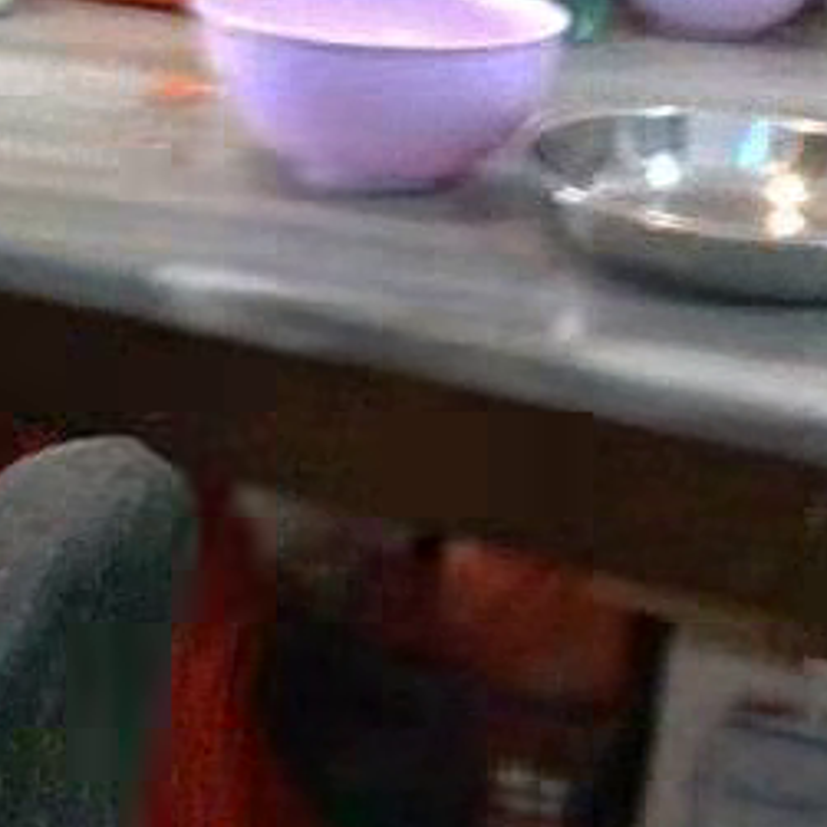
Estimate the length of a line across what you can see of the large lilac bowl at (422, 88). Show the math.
Real span ≈ 12.4 cm
Edges: (206, 71), (544, 99)
Span in pixels = √((544 − 206)² + (99 − 71)²) = 339 px
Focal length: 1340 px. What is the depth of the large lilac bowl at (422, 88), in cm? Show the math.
Distance = focal length × real span / span in pixels = 1340 × 12.4 / 339 = 49.0 cm
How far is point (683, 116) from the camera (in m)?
0.508
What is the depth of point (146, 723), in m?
0.091
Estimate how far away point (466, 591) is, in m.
1.056
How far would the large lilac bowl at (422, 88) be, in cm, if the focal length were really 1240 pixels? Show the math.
Distance = focal length × real span / span in pixels = 1240 × 12.4 / 339 = 45.4 cm
